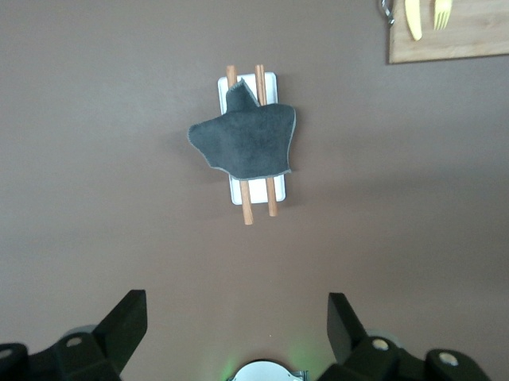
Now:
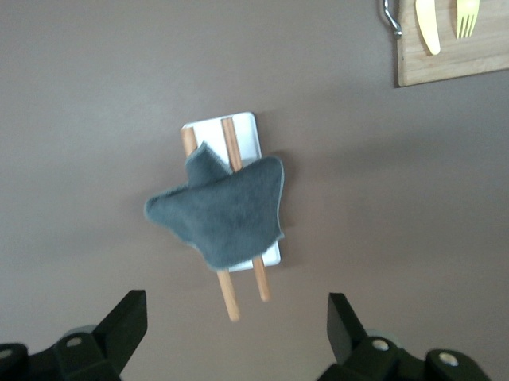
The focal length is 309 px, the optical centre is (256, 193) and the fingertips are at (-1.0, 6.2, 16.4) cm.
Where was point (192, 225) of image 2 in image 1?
[226, 140]
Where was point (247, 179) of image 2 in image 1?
[270, 112]
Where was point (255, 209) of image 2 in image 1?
[273, 137]
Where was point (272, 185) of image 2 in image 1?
[286, 125]
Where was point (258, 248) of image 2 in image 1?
[273, 169]
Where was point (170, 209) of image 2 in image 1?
[211, 127]
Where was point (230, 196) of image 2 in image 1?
[257, 121]
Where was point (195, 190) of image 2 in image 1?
[232, 113]
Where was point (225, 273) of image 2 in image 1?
[246, 183]
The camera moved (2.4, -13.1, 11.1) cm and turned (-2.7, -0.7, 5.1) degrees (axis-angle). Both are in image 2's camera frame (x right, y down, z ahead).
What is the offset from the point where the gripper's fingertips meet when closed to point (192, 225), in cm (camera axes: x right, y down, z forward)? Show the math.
Match in image 1: (226, 140)
Lens distortion: small
With the camera's turn undone = (226, 140) rotated by (2.7, 0.7, -5.1) degrees = (224, 128)
Disparity in y = 128 - 225 = -97 px
Pixels from centre = 128 - 193 = -65 px
Depth = (focal length * move down - pixels from centre * move ahead) / disparity = (309 * (-13.1) - (-65) * 11.1) / (-97) = (-4047.9 - (-721.5)) / (-97) = -3326.4 / (-97) = 34.3 cm
Right of the camera = (x - centre x) * depth / focal length = (192 - 256) * 34.3 / 309 = -7.1 cm
Down from the camera = (y - centre y) * depth / focal length = (225 - 193) * 34.3 / 309 = 3.6 cm
Offset = (right, down, depth) - fingertips = (-7.1, 3.6, 34.3) - (-1.0, 6.2, 16.4) = (-6.1, -2.6, 17.9) cm
Between the fingers? no
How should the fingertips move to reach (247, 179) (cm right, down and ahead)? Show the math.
Match in image 1: (270, 112)
Lens distortion: small
With the camera's turn undone = (270, 112) rotated by (2.7, 0.7, -5.1) degrees = (266, 95)
Disparity in y = 95 - 179 = -84 px
Pixels from centre = 95 - 193 = -98 px
Depth = (focal length * move down - pixels from centre * move ahead) / disparity = (309 * (-13.1) - (-98) * 11.1) / (-84) = (-4047.9 - (-1087.8)) / (-84) = -2960.1 / (-84) = 35.2 cm
Right of the camera = (x - centre x) * depth / focal length = (247 - 256) * 35.2 / 309 = -1.0 cm
Down from the camera = (y - centre y) * depth / focal length = (179 - 193) * 35.2 / 309 = -1.6 cm
Offset = (right, down, depth) - fingertips = (-1.0, -1.6, 35.2) - (-1.0, 6.2, 16.4) = (0.0, -7.8, 18.8) cm
Between the fingers? no
